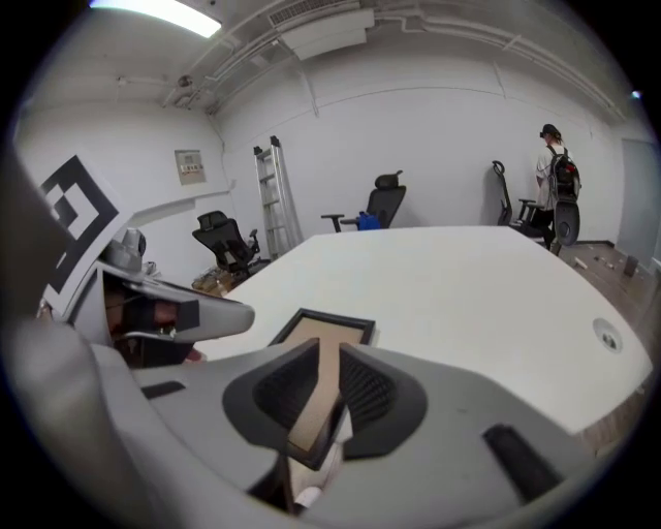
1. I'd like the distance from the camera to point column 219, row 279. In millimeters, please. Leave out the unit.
2092
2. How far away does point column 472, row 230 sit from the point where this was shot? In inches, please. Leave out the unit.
15.8
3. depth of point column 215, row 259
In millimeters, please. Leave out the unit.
2234
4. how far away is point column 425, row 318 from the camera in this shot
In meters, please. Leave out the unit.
0.184
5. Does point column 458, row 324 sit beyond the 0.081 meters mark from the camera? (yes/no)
yes
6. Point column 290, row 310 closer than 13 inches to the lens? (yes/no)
yes
